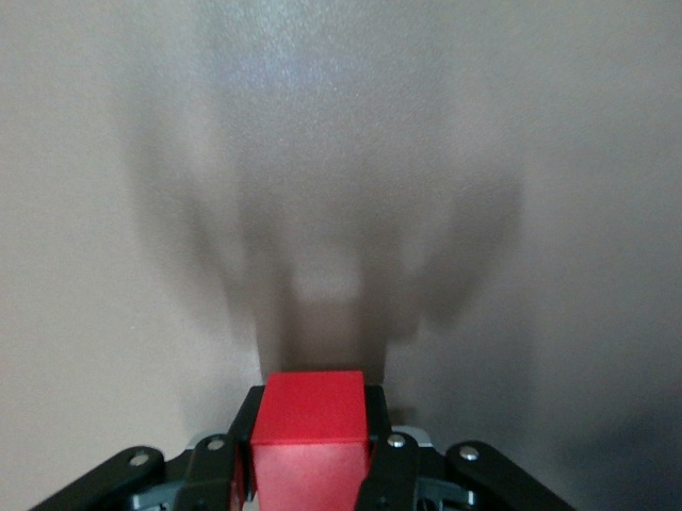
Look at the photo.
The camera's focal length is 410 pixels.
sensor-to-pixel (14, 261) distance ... 6in
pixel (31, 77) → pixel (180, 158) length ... 2in
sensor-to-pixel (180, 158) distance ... 6in
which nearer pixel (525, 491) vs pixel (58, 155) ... Pixel (525, 491)
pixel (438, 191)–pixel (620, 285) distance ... 3in
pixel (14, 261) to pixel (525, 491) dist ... 7in
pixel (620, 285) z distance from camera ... 6in
